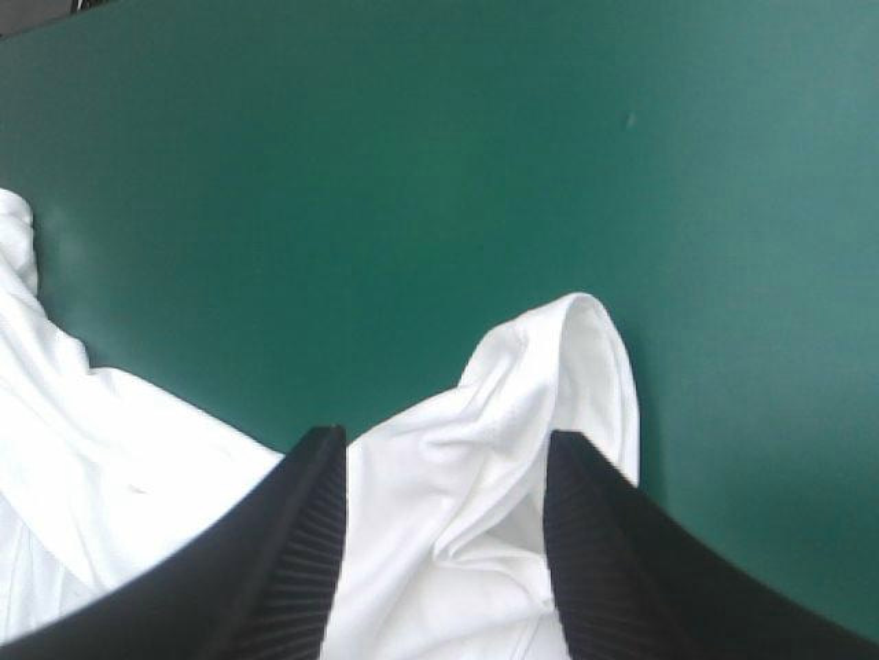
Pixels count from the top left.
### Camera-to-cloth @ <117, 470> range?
0.401 m

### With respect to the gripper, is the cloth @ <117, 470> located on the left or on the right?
left

